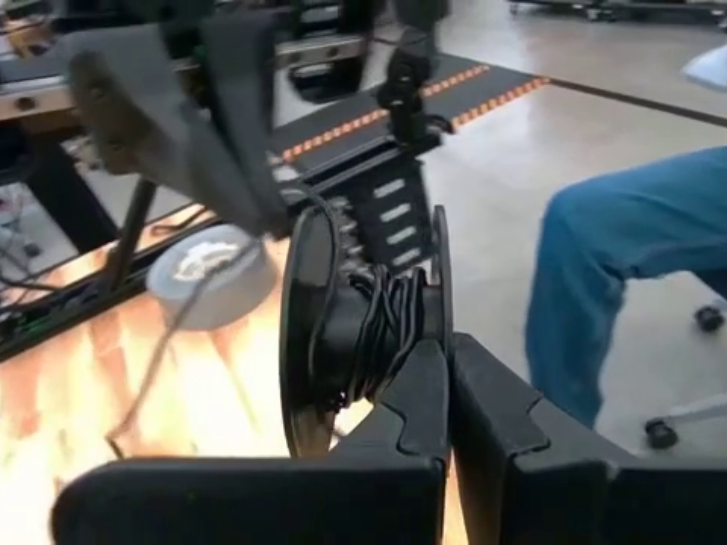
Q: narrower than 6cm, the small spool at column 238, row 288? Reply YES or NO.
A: NO.
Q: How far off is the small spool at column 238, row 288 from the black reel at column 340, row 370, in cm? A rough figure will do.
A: 44
